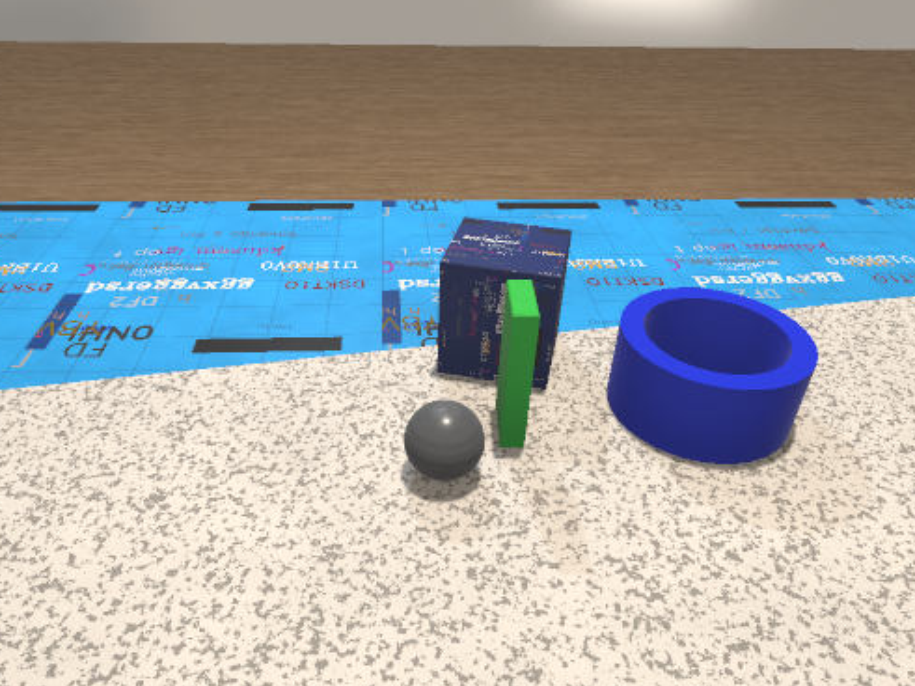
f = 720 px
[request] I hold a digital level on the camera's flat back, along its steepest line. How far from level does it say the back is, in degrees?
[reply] 57 deg.
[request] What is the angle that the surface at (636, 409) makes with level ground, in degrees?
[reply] 90 deg.
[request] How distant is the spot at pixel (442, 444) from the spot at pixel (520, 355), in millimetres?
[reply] 57 millimeters.
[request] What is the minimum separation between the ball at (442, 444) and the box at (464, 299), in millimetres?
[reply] 61 millimeters.
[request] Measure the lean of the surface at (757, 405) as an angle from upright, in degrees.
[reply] 0 deg.
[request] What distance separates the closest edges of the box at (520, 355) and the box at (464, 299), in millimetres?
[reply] 20 millimeters.
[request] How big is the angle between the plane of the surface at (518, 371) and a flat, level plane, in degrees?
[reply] 90 deg.
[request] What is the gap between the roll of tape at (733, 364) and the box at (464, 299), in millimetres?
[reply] 34 millimeters.
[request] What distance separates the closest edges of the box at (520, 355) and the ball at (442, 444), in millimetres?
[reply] 15 millimeters.
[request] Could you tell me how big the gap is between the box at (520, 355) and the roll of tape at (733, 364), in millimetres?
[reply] 53 millimeters.
